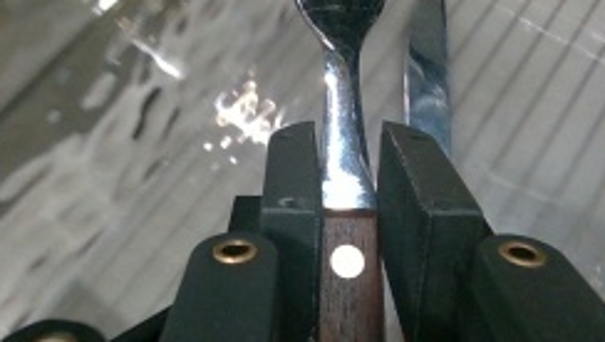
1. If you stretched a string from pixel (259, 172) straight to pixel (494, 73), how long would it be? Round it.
My estimate is 9 centimetres.
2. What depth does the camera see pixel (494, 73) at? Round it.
Depth: 19 centimetres.
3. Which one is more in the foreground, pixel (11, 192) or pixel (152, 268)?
Pixel (11, 192) is nearer.
